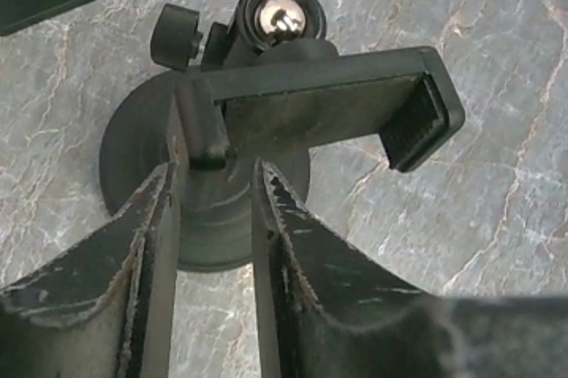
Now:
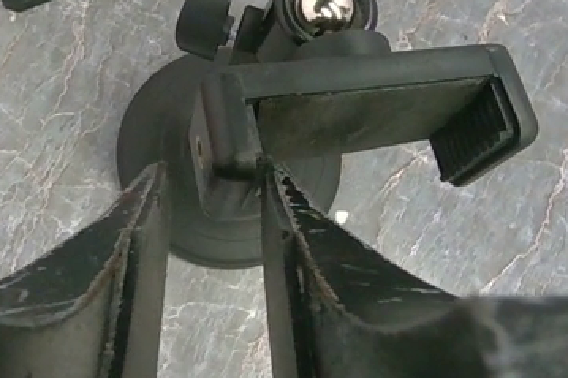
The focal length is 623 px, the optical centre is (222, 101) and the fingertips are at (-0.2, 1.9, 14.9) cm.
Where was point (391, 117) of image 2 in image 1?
[341, 113]
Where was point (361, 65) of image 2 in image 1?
[312, 68]
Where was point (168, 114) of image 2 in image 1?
[147, 127]
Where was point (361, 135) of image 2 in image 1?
[317, 130]
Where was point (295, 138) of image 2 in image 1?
[259, 135]
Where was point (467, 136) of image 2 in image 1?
[408, 127]
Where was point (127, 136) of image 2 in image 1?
[108, 150]
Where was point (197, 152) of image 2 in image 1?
[174, 151]
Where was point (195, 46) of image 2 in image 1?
[168, 60]
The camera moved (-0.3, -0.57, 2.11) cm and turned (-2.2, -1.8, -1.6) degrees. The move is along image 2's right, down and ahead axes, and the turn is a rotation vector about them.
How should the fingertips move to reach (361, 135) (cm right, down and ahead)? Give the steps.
Match in image 1: (317, 130)
Lens distortion: small
With the camera's turn undone = (317, 130) rotated by (2.2, 1.8, 1.6) degrees = (336, 109)
Parallax in y = 109 - 135 = -26 px
Pixels from centre = 109 - 101 = 8 px
Depth = (focal length * move down - pixels from centre * move ahead) / parallax = (623 * (-0.57) - 8 * 2.11) / (-26) = (-355.11 - 16.88) / (-26) = -371.99 / (-26) = 14.3 cm
Right of the camera = (x - centre x) * depth / focal length = (361 - 222) * 14.3 / 623 = 3.2 cm
Down from the camera = (y - centre y) * depth / focal length = (135 - 101) * 14.3 / 623 = 0.8 cm
From the fingertips = (right, down, depth) - fingertips = (3.2, 0.8, 14.3) - (-0.2, 1.9, 14.9) = (3.4, -1.1, -0.6) cm
Between the fingers? maybe
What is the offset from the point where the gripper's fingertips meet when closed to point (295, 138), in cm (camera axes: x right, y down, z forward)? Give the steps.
Match in image 1: (259, 135)
Lens distortion: small
With the camera's turn undone = (259, 135) rotated by (2.2, 1.8, 1.6) degrees = (278, 112)
Parallax in y = 112 - 138 = -26 px
Pixels from centre = 112 - 101 = 11 px
Depth = (focal length * move down - pixels from centre * move ahead) / parallax = (623 * (-0.57) - 11 * 2.11) / (-26) = (-355.11 - 23.21) / (-26) = -378.32 / (-26) = 14.6 cm
Right of the camera = (x - centre x) * depth / focal length = (295 - 222) * 14.6 / 623 = 1.7 cm
Down from the camera = (y - centre y) * depth / focal length = (138 - 101) * 14.6 / 623 = 0.9 cm
From the fingertips = (right, down, depth) - fingertips = (1.7, 0.9, 14.6) - (-0.2, 1.9, 14.9) = (1.9, -1.0, -0.3) cm
Between the fingers? yes
